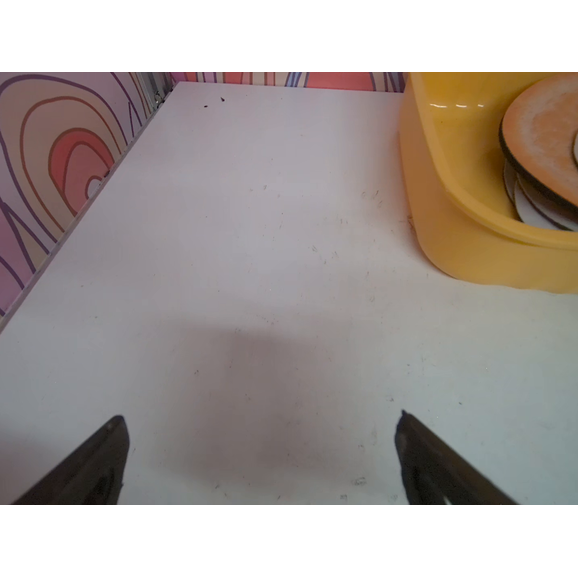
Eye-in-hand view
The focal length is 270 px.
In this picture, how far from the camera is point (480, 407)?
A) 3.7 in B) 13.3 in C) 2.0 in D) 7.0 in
D) 7.0 in
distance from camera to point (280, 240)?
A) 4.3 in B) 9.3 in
B) 9.3 in
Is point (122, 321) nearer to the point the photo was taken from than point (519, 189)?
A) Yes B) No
A) Yes
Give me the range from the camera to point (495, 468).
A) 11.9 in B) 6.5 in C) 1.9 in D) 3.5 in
B) 6.5 in
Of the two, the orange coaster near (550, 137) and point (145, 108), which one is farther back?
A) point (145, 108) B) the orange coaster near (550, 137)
A) point (145, 108)
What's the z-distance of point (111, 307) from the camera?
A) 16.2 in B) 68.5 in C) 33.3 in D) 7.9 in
D) 7.9 in
